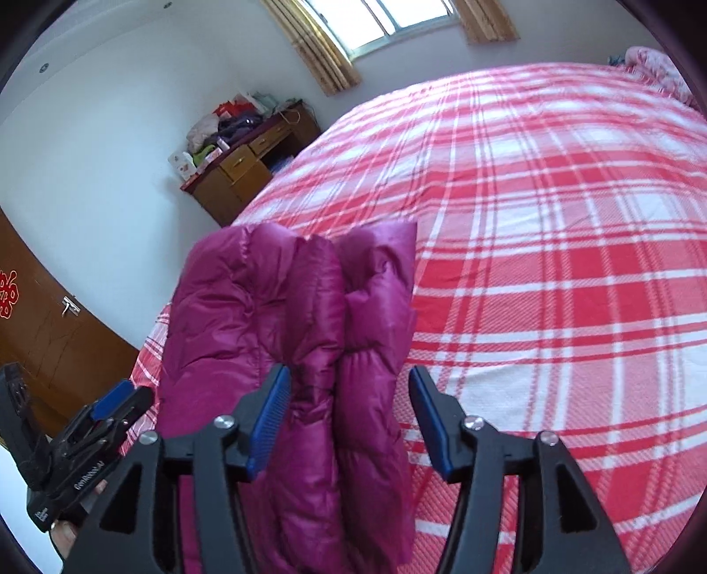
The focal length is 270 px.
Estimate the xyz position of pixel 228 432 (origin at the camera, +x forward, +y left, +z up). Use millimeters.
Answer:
(69, 35, -39)

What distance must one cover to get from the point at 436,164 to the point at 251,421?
1.185 feet

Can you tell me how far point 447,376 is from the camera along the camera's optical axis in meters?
0.148

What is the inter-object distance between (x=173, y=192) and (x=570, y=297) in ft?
7.702

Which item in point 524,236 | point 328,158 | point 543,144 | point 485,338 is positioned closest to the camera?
point 485,338

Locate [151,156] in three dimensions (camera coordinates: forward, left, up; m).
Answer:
(1.470, 1.528, 1.138)

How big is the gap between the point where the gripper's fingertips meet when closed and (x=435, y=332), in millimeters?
74

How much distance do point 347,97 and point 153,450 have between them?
7.612ft

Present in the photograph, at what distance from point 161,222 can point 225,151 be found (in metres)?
0.748

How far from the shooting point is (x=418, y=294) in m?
0.199

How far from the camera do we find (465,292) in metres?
0.176

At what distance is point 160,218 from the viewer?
1659 millimetres

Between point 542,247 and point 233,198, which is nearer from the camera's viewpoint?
point 542,247

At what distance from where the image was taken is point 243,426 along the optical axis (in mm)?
74

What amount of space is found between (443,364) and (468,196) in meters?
0.184

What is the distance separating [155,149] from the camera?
147.7 centimetres

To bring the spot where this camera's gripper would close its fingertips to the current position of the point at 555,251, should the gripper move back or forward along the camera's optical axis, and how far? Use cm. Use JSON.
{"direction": "forward", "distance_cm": 2.3}

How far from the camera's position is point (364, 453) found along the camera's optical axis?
106 mm

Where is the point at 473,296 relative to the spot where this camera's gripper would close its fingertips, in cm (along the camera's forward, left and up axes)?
(4.2, -8.6, 4.0)

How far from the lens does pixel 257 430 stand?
7.4 centimetres

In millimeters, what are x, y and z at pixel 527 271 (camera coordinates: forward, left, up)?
(157, -127, 21)

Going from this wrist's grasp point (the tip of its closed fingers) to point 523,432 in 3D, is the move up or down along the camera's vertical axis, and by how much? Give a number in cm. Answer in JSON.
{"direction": "down", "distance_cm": 3.0}

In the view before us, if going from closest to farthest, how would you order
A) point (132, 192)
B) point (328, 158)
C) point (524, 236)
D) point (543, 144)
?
point (524, 236)
point (543, 144)
point (328, 158)
point (132, 192)

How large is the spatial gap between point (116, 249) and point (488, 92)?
2255mm

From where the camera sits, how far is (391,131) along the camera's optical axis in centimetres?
51.3

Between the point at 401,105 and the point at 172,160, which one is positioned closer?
the point at 401,105

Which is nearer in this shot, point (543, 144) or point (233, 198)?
point (543, 144)
